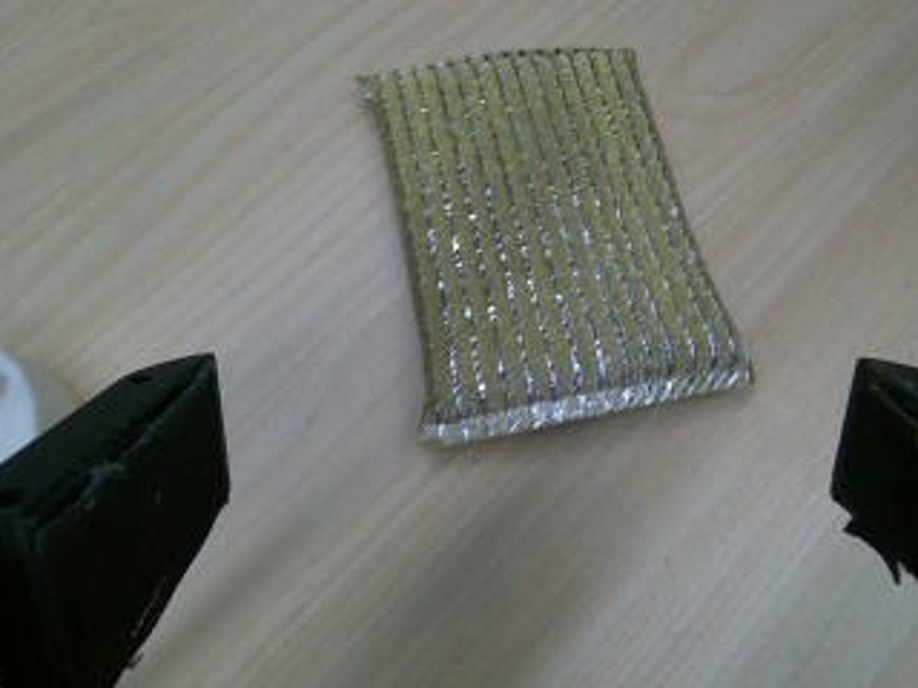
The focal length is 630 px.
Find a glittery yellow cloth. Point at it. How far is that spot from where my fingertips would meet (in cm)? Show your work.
Where the fingertips would meet: at (526, 385), depth ~ 11.4 cm
Glittery yellow cloth: at (578, 328), depth ~ 17.3 cm
Ahead = object depth - fingertip depth = 17.3 - 11.4 = 5.9 cm
Right of the fingertips ~ 1.9 cm
Down from the fingertips ~ -1.2 cm
Distance = sqrt(ahead**2 + right**2 + down**2) = sqrt(5.9**2 + 1.9**2 + (-1.2)**2) = 6.3 cm
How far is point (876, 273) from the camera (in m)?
0.19
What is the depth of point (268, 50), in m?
0.22
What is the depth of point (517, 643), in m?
0.16
